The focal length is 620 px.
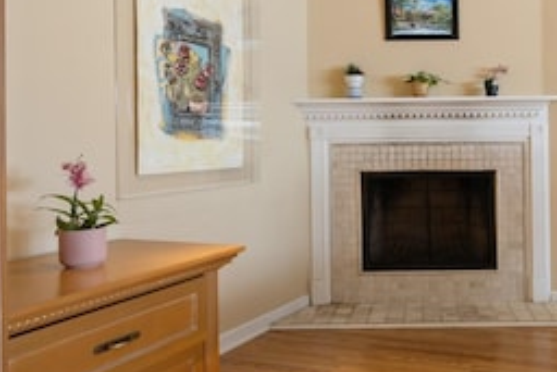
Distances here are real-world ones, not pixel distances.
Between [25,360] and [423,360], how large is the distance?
1894 mm

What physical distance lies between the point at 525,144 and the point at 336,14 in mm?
1561

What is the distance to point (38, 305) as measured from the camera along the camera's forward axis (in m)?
1.89

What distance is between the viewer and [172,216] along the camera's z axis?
10.5 feet

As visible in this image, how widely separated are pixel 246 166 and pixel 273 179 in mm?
295

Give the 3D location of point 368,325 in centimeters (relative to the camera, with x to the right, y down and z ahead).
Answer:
(56, 82, 376)

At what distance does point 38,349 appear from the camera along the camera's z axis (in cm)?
193

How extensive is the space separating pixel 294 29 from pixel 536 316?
7.89 feet

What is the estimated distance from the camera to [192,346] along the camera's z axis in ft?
8.14

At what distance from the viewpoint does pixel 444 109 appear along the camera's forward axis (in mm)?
3944

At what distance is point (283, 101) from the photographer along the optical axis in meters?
4.05

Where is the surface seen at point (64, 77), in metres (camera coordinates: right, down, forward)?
(-0.80, -0.44, 2.68)

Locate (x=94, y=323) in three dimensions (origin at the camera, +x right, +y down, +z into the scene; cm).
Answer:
(-52, 40, 209)

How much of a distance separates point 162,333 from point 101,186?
80 centimetres

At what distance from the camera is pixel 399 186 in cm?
422

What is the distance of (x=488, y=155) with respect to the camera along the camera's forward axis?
3.93 meters

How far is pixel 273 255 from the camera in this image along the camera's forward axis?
155 inches

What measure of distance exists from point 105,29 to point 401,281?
7.89 feet
